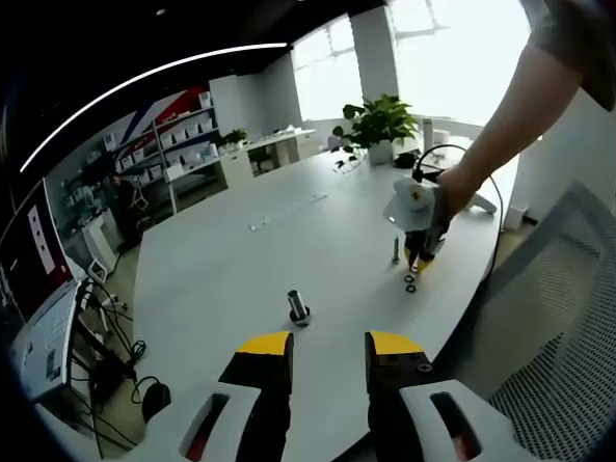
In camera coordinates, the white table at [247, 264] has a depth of 0.52 metres.
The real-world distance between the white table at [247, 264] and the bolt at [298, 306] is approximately 0.24 metres.
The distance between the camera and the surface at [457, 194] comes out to 0.26 metres.
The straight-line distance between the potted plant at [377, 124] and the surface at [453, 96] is 1.79 metres.
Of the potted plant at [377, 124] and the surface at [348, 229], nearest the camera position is the surface at [348, 229].
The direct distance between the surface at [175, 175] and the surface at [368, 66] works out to 2.88 metres.
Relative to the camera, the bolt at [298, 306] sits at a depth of 0.33 metres.
